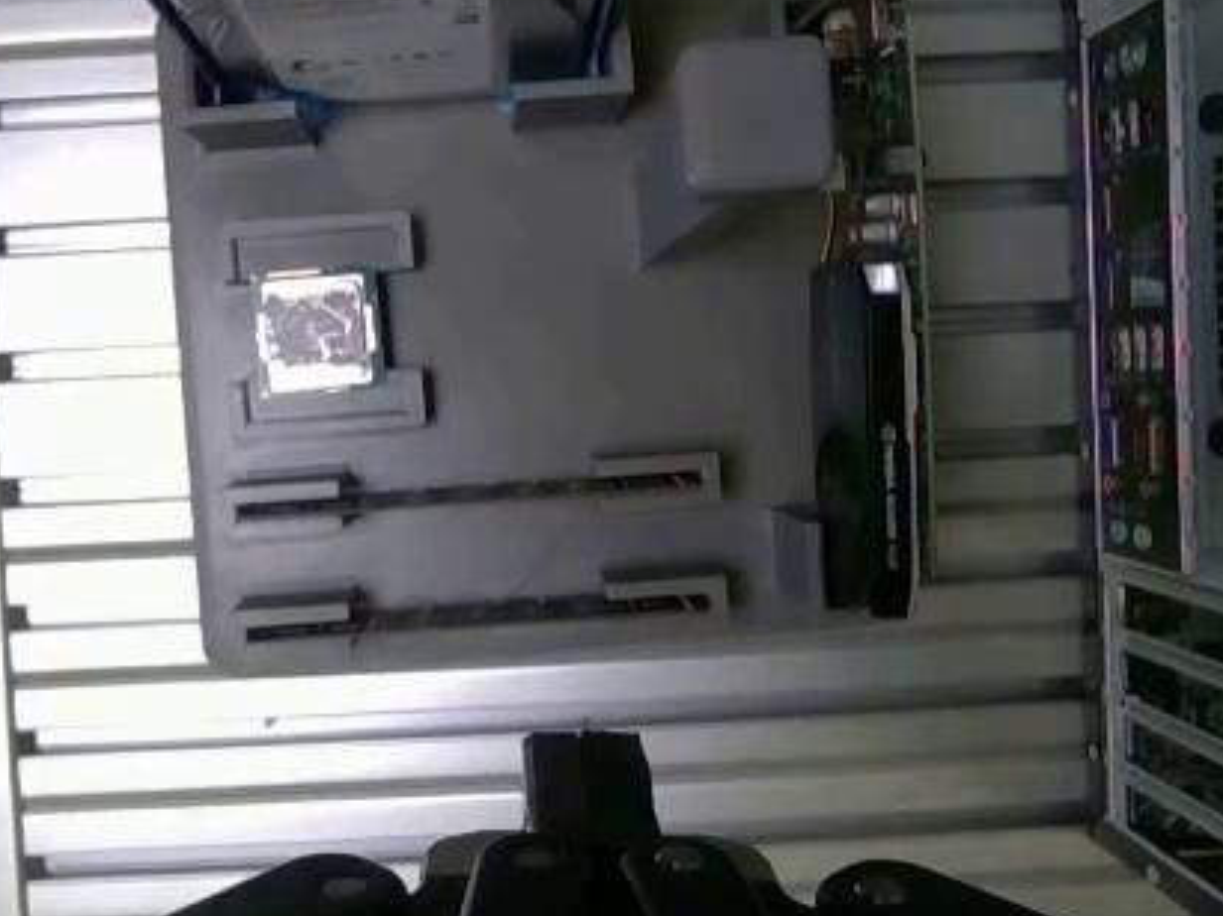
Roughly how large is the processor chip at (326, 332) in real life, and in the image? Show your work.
Physical size ≈ 3.5 cm
Edges: (257, 337), (376, 329)
Apparent size = √((376 − 257)² + (337 − 329)²) = 119 px
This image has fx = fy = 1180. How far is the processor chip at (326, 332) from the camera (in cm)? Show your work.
Depth = focal length × physical size ÷ apparent size = 1180 × 3.5 ÷ 119 = 34.7 cm
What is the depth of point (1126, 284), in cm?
33.6
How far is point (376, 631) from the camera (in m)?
0.360
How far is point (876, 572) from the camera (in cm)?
29.3
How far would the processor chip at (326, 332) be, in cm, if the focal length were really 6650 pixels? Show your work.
Depth = focal length × physical size ÷ apparent size = 6650 × 3.5 ÷ 119 = 195.6 cm
